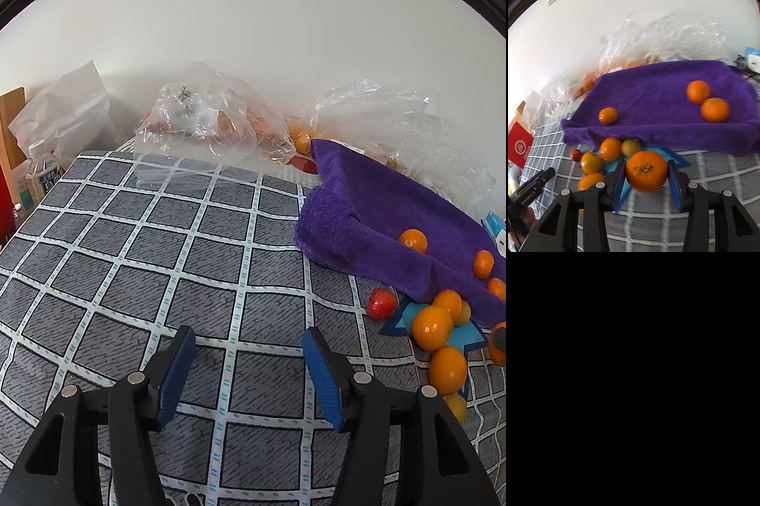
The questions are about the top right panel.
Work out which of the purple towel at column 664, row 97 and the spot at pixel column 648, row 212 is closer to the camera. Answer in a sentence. Pretty sure it's the spot at pixel column 648, row 212.
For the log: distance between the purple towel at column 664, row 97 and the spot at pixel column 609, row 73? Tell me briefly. 19.1 centimetres
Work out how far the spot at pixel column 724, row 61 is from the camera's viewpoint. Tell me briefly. 23.7 centimetres, roughly.
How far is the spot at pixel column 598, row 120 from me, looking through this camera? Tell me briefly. 24.1 centimetres, roughly.
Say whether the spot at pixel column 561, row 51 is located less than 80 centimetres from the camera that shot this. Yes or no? yes
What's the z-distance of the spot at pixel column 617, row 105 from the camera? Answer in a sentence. The camera is 25.6 centimetres from the spot at pixel column 617, row 105.
